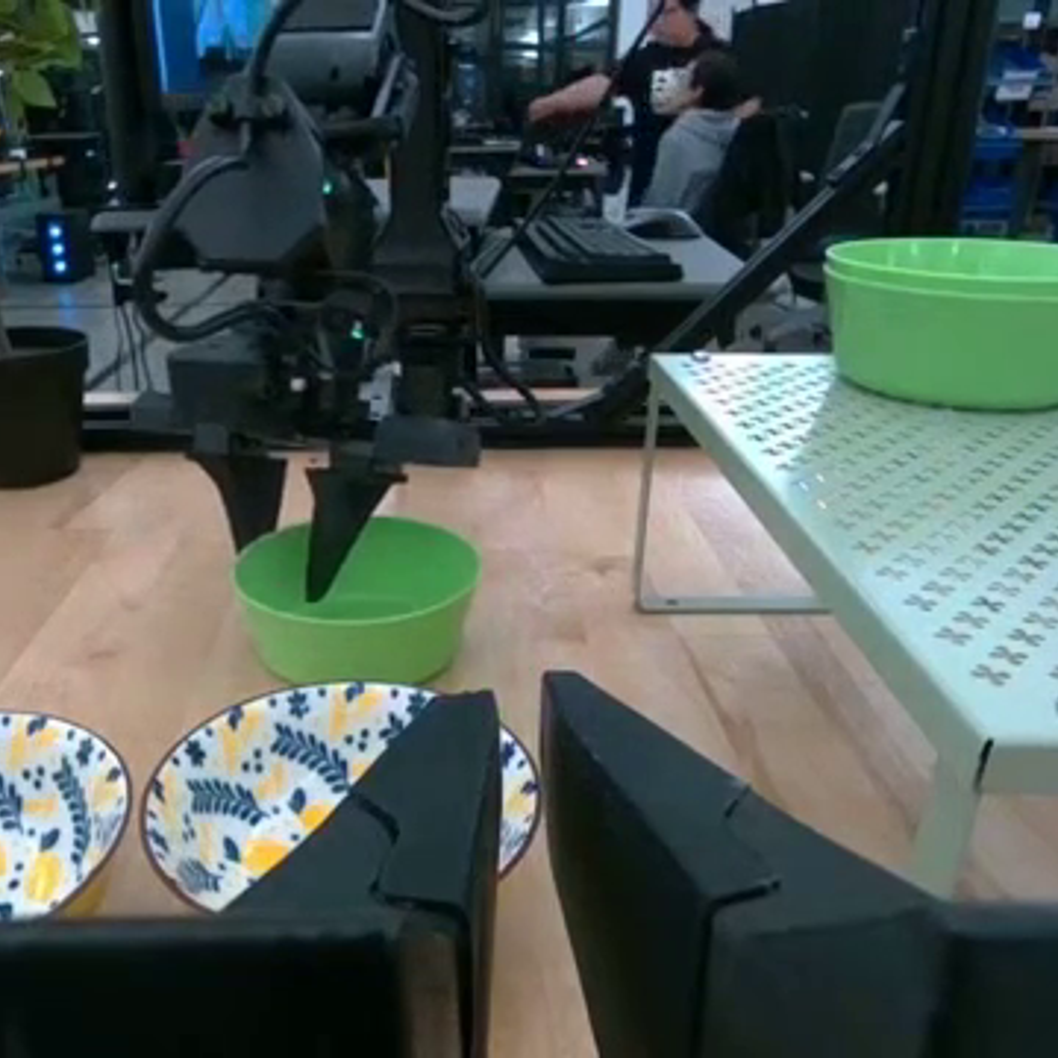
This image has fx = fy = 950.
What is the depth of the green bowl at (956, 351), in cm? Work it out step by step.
Real size ≈ 4.3 cm
Edge pixels: (981, 406), (986, 295)
Size in the image = √((986 − 981)² + (406 − 295)²) = 111 px
Distance = focal length × real size ÷ size in the image = 950 × 4.3 ÷ 111 = 36.8 cm
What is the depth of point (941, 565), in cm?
25.8
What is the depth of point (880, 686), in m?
0.448
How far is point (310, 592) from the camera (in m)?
0.477
